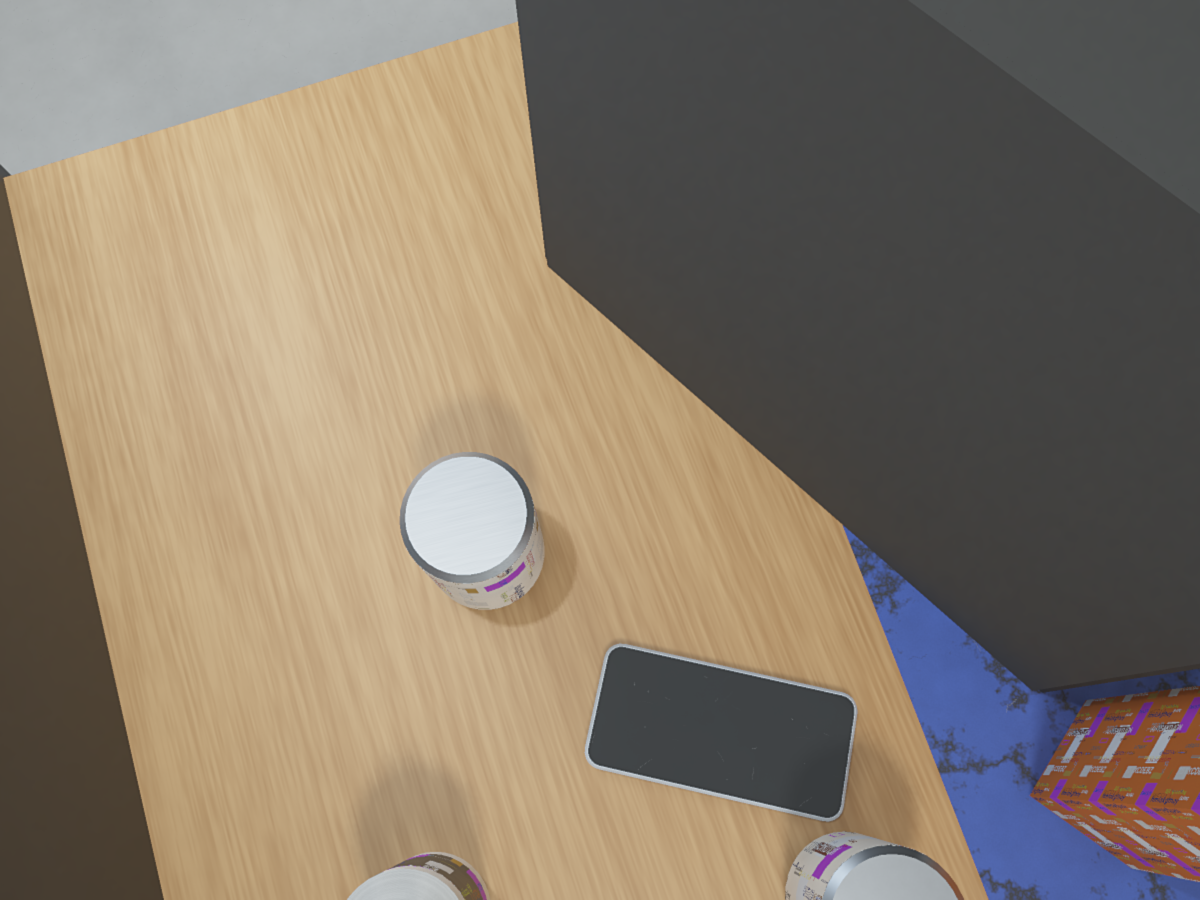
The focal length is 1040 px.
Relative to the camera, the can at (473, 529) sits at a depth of 56 centimeters.
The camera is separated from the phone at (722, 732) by 63 centimeters.
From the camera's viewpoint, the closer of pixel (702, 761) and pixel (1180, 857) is pixel (1180, 857).
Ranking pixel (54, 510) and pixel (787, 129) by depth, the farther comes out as pixel (54, 510).
